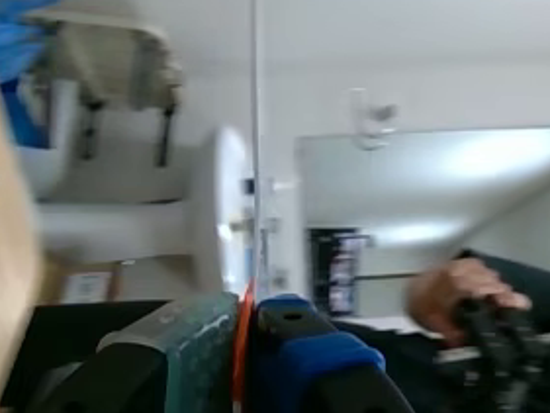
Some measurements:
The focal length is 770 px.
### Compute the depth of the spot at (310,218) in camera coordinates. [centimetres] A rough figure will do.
307cm

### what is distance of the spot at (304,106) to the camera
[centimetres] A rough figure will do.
254cm

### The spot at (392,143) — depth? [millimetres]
2562mm

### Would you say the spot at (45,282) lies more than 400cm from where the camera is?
no

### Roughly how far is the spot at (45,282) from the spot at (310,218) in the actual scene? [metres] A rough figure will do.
1.15m

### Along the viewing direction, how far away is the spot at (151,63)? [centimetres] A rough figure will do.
212cm

